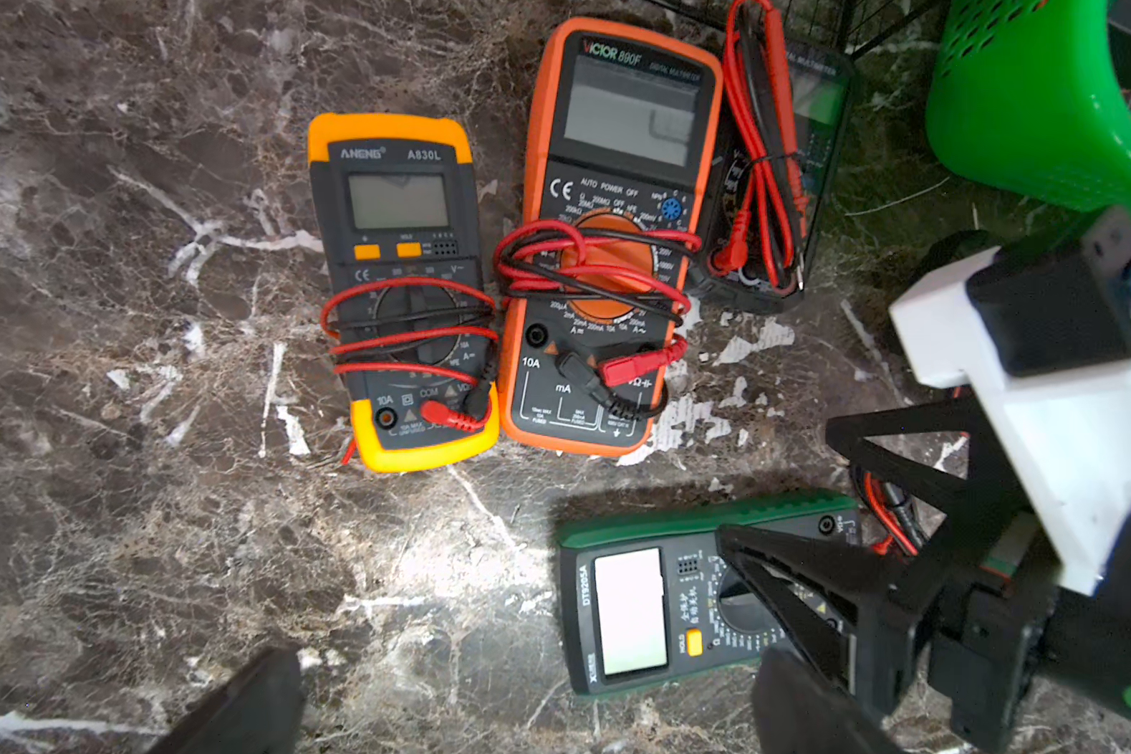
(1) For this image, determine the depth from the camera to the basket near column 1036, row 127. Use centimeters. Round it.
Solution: The basket near column 1036, row 127 sits about 20 cm away.
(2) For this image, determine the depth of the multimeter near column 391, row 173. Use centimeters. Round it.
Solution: The multimeter near column 391, row 173 sits about 20 cm away.
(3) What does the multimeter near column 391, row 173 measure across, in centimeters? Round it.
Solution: That'd be about 6 cm.
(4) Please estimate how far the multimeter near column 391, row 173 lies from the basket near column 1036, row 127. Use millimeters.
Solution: They're about 270 mm apart.
